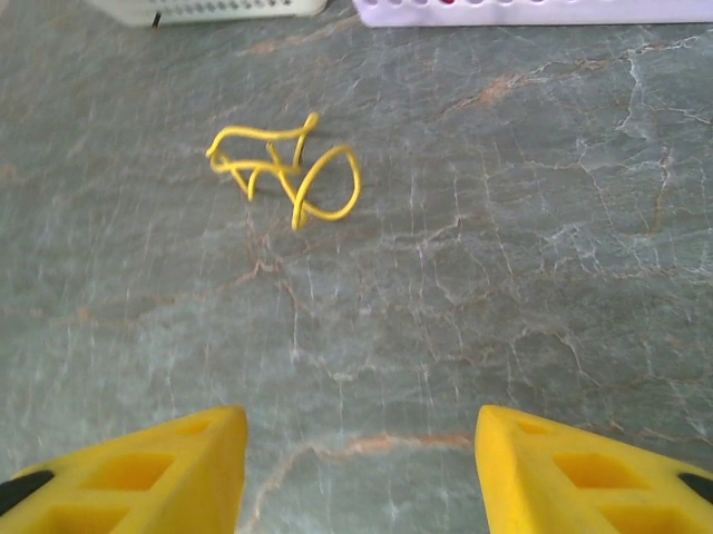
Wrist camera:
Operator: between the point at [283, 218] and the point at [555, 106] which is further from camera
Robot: The point at [283, 218]
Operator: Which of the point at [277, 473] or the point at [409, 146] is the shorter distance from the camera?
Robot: The point at [277, 473]
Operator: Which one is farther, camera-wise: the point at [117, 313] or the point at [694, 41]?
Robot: The point at [117, 313]
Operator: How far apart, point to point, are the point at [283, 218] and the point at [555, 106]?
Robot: ~14.7 cm
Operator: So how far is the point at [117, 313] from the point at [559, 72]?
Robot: ~27.3 cm
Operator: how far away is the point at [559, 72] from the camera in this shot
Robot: ~21.1 cm
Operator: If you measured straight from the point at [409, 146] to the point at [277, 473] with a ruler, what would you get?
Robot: ~16.8 cm
